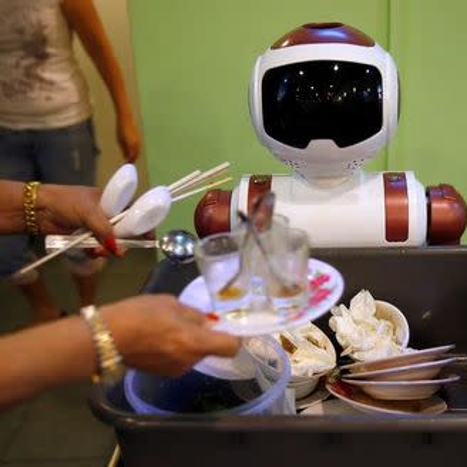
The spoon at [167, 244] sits 114.2 cm from the camera.
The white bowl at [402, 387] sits 110.1 cm from the camera.
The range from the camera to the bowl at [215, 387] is 114.6 cm.
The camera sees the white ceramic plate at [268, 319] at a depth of 91.4 cm.
